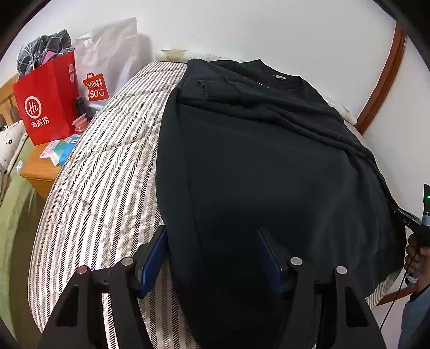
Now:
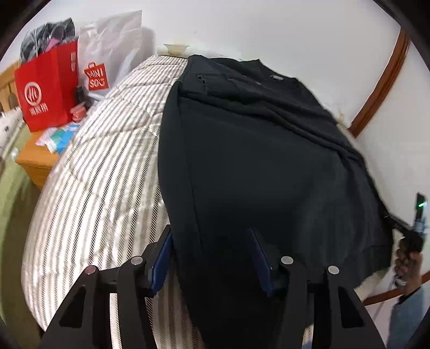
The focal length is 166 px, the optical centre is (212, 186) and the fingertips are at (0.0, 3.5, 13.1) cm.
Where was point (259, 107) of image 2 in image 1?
[262, 109]
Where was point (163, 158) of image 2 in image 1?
[161, 170]
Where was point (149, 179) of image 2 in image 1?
[148, 196]
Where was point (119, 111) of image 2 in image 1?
[117, 122]
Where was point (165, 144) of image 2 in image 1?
[163, 155]
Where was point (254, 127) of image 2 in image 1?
[259, 132]
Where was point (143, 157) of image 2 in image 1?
[142, 173]
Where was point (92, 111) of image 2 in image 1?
[90, 124]
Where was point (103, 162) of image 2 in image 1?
[101, 179]
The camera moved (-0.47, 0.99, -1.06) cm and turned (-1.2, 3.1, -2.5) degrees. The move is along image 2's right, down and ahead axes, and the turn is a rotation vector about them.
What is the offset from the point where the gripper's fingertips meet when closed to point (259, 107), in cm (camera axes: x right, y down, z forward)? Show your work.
Same point in image 1: (262, 109)
Lens distortion: too large to triangulate
Depth by eye ≈ 22.6 cm
Right of the camera ≈ 7.2 cm
Down from the camera ≈ -12.1 cm
Offset = (right, down, depth) - fingertips = (7.2, -12.1, 22.6) - (0.0, 3.5, 13.1) = (7.2, -15.6, 9.5) cm
Would the fingertips close on that exact spot? no
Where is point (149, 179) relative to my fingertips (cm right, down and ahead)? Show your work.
Same point in image 1: (148, 196)
Lens distortion: small
With the camera's turn undone = (148, 196) rotated by (1.2, -3.1, 2.5) degrees = (137, 190)
Parallax in x = 137 - 149 = -12 px
Pixels from centre = 137 - 212 = -75 px
Depth = (focal length · move right - pixels from centre · move ahead) / parallax = (166 · (-0.47) - (-75) · (-1.06)) / (-12) = (-78.02 - 79.5) / (-12) = -157.52 / (-12) = 13.1 cm
Right of the camera ≈ -5.3 cm
Down from the camera ≈ -0.6 cm
Offset = (right, down, depth) - fingertips = (-5.3, -0.6, 13.1) - (0.0, 3.5, 13.1) = (-5.3, -4.1, 0.0) cm
Would the fingertips close on that exact spot? no
